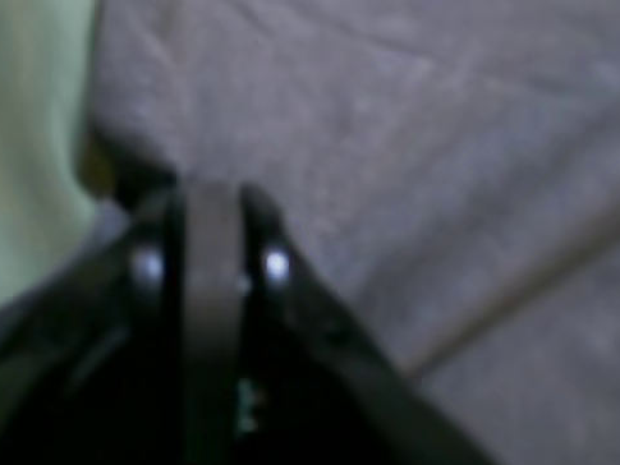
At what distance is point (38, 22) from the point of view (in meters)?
0.126

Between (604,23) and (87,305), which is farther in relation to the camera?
(604,23)

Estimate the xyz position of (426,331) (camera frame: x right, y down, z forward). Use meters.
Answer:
(0.018, 0.016, 0.116)

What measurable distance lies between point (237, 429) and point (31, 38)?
8.1 centimetres

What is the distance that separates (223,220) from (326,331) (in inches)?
1.04

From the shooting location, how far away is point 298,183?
4.84 inches

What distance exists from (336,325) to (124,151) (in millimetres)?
55

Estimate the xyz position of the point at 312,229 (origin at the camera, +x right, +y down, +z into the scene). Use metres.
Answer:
(0.000, 0.000, 0.121)

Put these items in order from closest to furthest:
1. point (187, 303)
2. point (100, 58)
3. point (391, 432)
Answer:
point (391, 432) → point (187, 303) → point (100, 58)

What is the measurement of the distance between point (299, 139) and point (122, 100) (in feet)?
0.107

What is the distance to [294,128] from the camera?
12.6 cm

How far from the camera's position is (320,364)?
8.2 cm

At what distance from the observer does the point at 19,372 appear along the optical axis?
0.073m

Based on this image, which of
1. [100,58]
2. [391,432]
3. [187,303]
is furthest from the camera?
[100,58]

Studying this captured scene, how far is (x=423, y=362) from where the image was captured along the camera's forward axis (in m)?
0.115

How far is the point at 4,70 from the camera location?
0.122m

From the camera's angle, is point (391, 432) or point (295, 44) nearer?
point (391, 432)

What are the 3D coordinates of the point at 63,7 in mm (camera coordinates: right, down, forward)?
(-47, -43, 127)

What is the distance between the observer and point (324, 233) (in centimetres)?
12.1

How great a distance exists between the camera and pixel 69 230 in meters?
0.114

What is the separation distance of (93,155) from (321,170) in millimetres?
40
